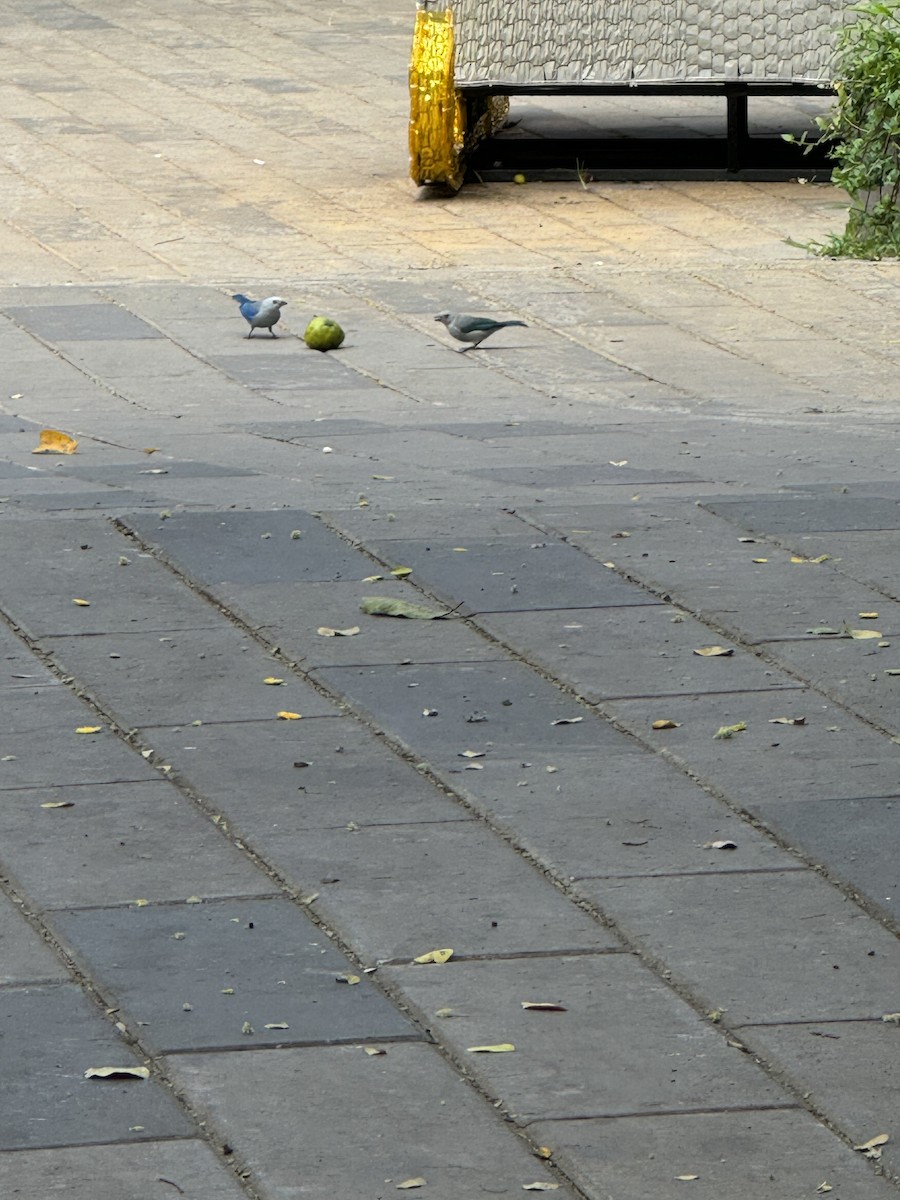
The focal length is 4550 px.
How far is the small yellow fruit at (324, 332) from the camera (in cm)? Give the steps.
Endpoints: (303, 334), (345, 335)
Actual size: about 16.5 cm
Apparent size = sqrt((345 - 303)^2 + (335 - 334)^2) = 42 px
Distance from the camera = focal length * actual size / apparent size = 4550 * 16.5 / 42 = 1787.5 cm
